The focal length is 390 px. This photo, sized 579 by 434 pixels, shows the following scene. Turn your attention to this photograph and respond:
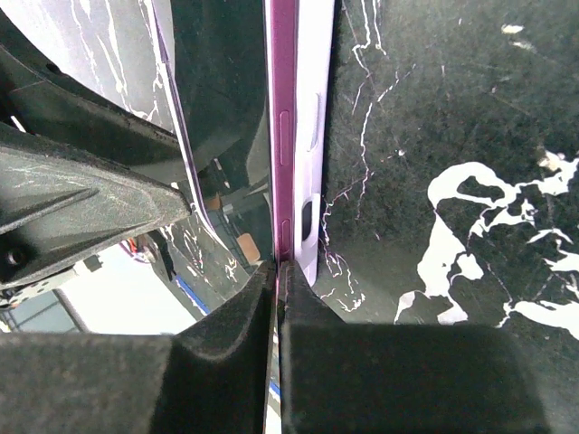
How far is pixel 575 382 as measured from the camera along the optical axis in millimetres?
97

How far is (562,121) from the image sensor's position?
2.78 inches

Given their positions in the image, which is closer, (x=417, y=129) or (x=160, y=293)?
(x=417, y=129)

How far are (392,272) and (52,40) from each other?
0.299m

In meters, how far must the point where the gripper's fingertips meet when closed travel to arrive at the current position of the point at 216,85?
0.075

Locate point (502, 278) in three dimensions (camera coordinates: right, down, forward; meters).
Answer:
(0.054, 0.016, 0.098)

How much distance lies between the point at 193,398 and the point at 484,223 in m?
0.078

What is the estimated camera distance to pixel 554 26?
0.064m

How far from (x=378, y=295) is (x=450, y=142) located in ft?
0.231

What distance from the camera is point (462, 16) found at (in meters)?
0.074

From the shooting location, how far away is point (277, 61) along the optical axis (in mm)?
100

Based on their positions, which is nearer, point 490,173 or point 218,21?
point 490,173

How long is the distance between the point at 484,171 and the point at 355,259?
6.4cm

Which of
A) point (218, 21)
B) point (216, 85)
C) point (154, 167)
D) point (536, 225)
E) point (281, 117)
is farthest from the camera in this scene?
point (154, 167)

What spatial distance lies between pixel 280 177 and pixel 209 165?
0.271 feet

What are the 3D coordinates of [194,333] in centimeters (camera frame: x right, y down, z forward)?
(-1.9, 2.3, 7.8)

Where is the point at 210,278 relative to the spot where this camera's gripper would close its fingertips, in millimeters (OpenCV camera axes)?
(-56, 28, 152)

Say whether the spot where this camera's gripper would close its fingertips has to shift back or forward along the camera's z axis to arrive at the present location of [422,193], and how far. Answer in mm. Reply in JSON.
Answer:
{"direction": "back", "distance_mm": 45}

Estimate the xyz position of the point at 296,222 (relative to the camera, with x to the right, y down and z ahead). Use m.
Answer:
(0.002, 0.002, 0.134)

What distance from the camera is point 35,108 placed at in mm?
172

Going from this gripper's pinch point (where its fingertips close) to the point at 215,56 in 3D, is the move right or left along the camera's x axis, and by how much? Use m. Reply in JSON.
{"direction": "left", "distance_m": 0.022}

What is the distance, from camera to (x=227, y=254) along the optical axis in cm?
24.4

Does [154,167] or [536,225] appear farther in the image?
[154,167]

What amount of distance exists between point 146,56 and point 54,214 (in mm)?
84

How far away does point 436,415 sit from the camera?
3.0cm

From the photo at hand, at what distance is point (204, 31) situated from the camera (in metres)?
0.142

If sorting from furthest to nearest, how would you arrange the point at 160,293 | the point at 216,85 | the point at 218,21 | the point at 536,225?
1. the point at 160,293
2. the point at 216,85
3. the point at 218,21
4. the point at 536,225
